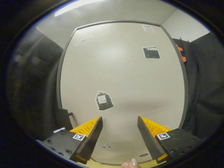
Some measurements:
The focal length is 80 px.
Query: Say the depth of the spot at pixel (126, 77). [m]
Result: 0.178 m
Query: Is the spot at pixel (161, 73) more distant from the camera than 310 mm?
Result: No
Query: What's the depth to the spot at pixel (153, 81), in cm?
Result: 16.3 cm
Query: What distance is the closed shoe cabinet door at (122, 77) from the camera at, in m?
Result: 0.179 m
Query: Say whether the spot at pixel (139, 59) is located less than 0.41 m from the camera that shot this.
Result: Yes
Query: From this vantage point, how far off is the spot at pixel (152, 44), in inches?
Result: 6.9 in
